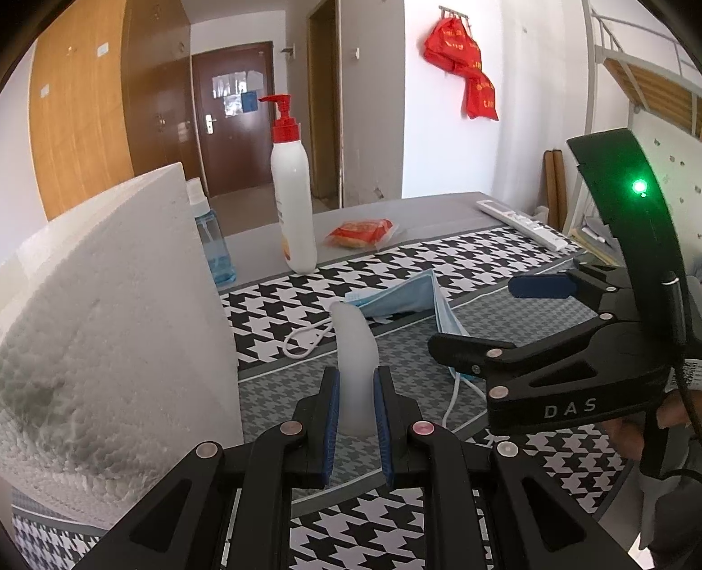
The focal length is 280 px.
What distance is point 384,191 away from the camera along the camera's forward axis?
1534mm

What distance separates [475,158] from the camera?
141.7 centimetres

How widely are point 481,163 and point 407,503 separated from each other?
176.7cm

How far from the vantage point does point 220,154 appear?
301.6 centimetres

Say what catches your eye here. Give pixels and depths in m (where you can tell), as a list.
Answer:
- pale white foam strip (354, 350): 0.134 m
- big white foam block (97, 323)

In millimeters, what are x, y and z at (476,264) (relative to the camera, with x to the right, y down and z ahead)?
(160, -28, 328)

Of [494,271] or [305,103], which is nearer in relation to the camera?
[494,271]

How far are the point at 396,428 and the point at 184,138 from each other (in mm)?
3059

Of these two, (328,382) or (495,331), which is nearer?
(328,382)

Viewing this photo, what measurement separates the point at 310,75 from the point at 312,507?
9.347 ft

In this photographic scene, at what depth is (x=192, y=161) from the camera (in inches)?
97.36

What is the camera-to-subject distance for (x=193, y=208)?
0.834ft

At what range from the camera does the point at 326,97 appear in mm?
2190

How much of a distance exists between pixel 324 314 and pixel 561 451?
0.784 ft

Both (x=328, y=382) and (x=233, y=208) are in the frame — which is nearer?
(x=328, y=382)

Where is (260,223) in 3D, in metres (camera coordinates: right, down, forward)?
(-0.816, -0.559, 2.364)

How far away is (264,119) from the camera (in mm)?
3003

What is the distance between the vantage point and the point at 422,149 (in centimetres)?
127.2
